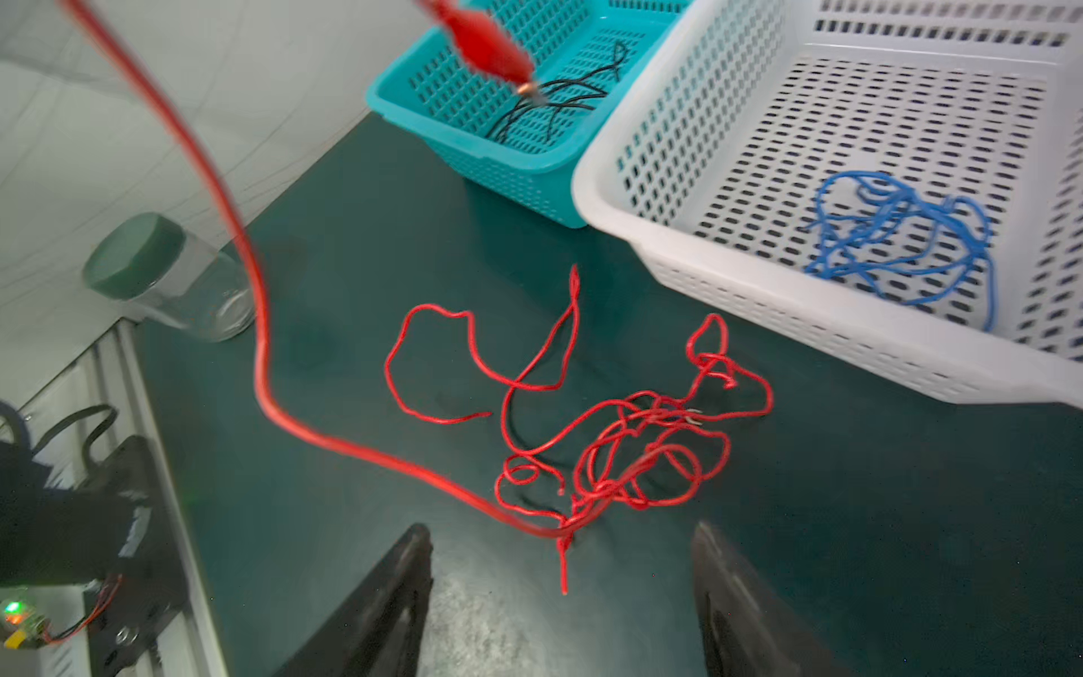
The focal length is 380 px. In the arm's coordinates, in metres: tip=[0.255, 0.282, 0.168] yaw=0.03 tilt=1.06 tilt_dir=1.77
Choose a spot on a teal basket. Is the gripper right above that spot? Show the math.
Teal basket: pixel (430, 97)
Where the gripper would land: (630, 566)
Offset right in the picture: about -0.156 m
Offset up in the picture: about 0.394 m
Picture right, in the arm's axes = (cos(yaw), sin(yaw)) = (cos(0.03), sin(0.03)) = (1.000, 0.030)
Picture up, in the arm's axes = (-sin(yaw), cos(yaw)) = (-0.030, 1.000)
Move = offset right * picture right + offset up * picture up = -0.156 * (1.000, 0.030) + 0.394 * (-0.030, 1.000) = (-0.168, 0.389) m
New position = tip + move = (0.255, 0.282) + (-0.168, 0.389) = (0.087, 0.671) m
Length of the move = sqrt((-0.168)^2 + 0.389^2) = 0.424 m
Lined up (within 0.02 m)? 0.424 >= 0.02, so no
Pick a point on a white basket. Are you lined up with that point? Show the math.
White basket: pixel (780, 92)
Where the gripper would land: (630, 566)
Offset right in the picture: about 0.172 m
Offset up in the picture: about 0.341 m
Picture right, in the arm's axes = (cos(yaw), sin(yaw)) = (cos(0.03), sin(0.03)) = (1.000, 0.030)
Picture up, in the arm's axes = (-sin(yaw), cos(yaw)) = (-0.030, 1.000)
Move = offset right * picture right + offset up * picture up = 0.172 * (1.000, 0.030) + 0.341 * (-0.030, 1.000) = (0.162, 0.346) m
New position = tip + move = (0.255, 0.282) + (0.162, 0.346) = (0.417, 0.628) m
Length of the move = sqrt(0.162^2 + 0.346^2) = 0.382 m
Lined up (within 0.02 m)? 0.382 >= 0.02, so no
